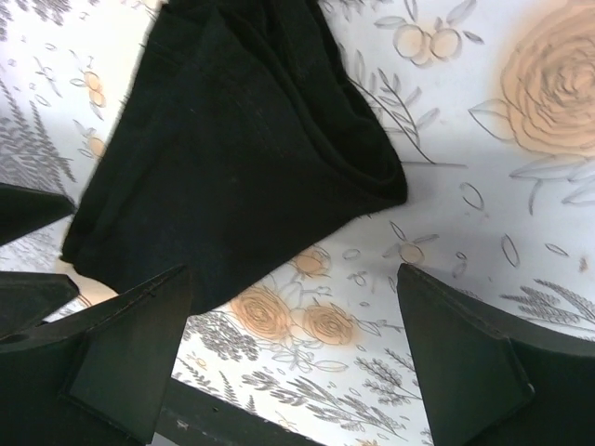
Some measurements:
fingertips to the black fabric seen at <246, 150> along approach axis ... 2.8 centimeters
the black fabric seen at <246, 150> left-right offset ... Left by 1.8 centimeters
